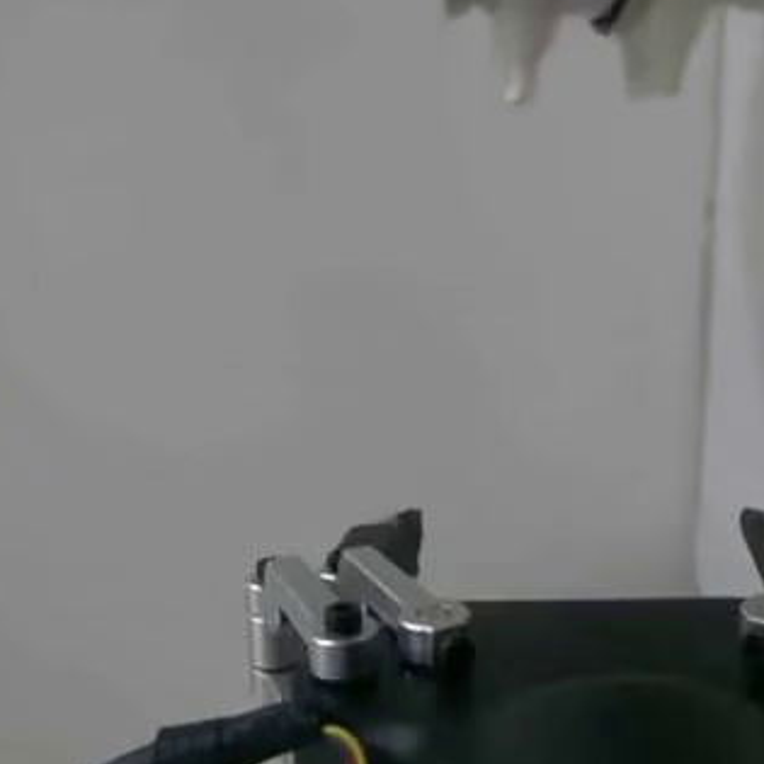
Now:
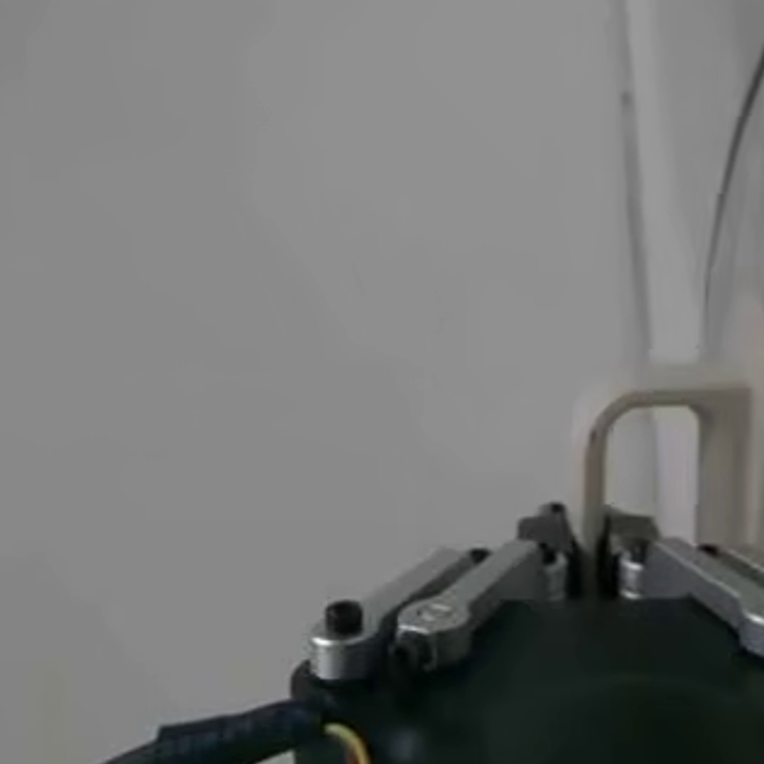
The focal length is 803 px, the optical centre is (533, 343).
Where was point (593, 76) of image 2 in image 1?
[685, 187]
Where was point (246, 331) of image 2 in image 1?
[397, 349]
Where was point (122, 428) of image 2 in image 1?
[293, 412]
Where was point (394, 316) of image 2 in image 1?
[511, 351]
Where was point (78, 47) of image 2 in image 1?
[306, 123]
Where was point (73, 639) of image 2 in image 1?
[229, 571]
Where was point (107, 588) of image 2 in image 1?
[262, 535]
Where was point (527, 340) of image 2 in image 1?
[609, 381]
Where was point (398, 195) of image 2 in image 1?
[527, 259]
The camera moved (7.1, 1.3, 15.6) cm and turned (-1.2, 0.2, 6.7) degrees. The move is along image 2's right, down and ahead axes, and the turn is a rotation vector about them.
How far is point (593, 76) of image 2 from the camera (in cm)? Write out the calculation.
Same point in image 1: (685, 187)
Lens distortion: small
With the camera's turn undone = (685, 187) rotated by (1.2, -0.2, -6.7) degrees = (662, 153)
Disparity in y = 153 - 76 = 77 px
Pixels from centre = 153 - 343 = -190 px
Depth = (focal length * move down - pixels from centre * move ahead) / disparity = (803 * 1.3 - (-190) * 15.6) / 77 = (1043.9 - (-2964)) / 77 = 4007.9 / 77 = 52.1 cm
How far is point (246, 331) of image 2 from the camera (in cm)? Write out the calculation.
Same point in image 1: (397, 349)
Lens distortion: small
With the camera's turn undone = (397, 349) rotated by (1.2, -0.2, -6.7) degrees = (395, 348)
Disparity in x = 395 - 246 = 149 px
Pixels from centre = 395 - 533 = -138 px
Depth = (focal length * move right - pixels from centre * move ahead) / disparity = (803 * 7.1 - (-138) * 15.6) / 149 = (5701.3 - (-2152.8)) / 149 = 7854.1 / 149 = 52.7 cm
